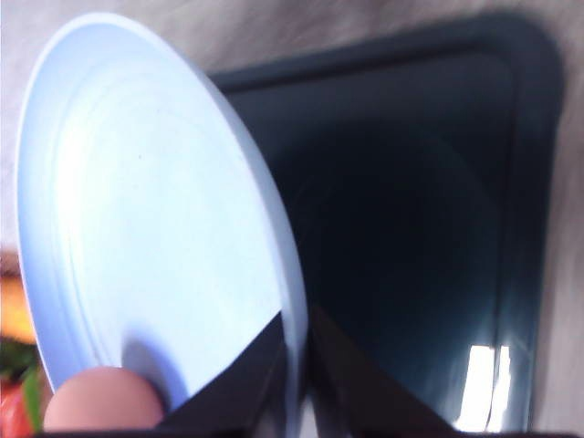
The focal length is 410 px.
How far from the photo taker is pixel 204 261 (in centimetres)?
15.6

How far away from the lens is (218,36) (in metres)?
0.238

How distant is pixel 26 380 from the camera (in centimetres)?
32.9

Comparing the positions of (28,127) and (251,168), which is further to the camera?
(28,127)

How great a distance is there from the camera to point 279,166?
0.204 metres

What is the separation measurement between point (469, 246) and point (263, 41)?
146mm

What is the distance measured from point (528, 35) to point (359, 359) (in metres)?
0.118

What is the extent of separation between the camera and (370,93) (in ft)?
0.567

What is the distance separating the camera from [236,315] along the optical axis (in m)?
0.144

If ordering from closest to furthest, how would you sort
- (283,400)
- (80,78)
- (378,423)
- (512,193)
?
(378,423), (283,400), (512,193), (80,78)

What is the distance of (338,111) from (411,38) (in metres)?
0.041

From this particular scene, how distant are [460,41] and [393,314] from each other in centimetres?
10.6

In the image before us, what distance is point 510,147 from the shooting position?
14.1 centimetres

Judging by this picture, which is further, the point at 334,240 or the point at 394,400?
the point at 334,240

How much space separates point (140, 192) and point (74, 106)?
0.157 feet

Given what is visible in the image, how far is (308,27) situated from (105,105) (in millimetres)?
98

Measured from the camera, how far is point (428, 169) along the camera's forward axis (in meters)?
0.158

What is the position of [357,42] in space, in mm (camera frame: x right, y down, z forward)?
(24, -74, 175)

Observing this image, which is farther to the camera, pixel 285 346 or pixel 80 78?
pixel 80 78

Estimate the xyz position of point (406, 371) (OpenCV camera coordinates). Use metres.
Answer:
(0.043, 0.061, 0.165)

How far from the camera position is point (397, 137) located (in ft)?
0.543

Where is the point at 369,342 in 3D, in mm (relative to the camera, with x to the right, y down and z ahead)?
(29, 53, 175)

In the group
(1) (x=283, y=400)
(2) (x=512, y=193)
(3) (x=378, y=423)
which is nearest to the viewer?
(3) (x=378, y=423)
